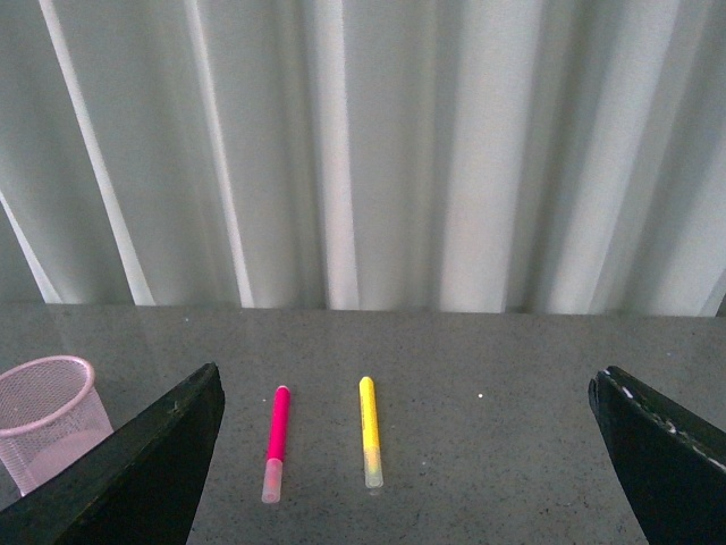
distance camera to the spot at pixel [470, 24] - 471mm
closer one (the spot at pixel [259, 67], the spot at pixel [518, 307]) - The spot at pixel [259, 67]
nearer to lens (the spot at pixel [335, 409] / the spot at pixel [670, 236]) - The spot at pixel [335, 409]
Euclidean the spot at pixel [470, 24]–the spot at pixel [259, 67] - 238mm
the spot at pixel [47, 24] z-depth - 466mm
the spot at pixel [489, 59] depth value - 482mm
